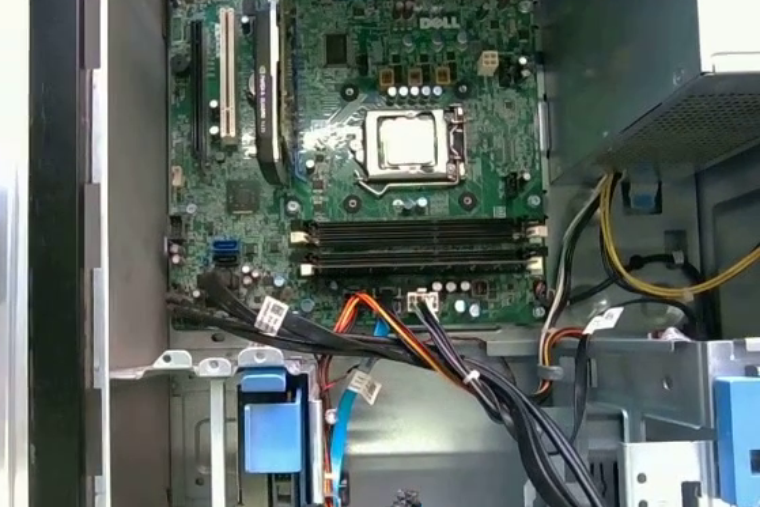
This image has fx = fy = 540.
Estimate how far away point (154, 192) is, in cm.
32.7
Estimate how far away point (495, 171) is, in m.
0.350
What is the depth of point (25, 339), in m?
0.365
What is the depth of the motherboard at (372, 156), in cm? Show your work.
Physical size: about 24.1 cm
Opposite edges: (171, 156), (540, 156)
Apparent size = 540 - 171 = 369 px
Depth = focal length * physical size / apparent size = 540 * 24.1 / 369 = 35.3 cm
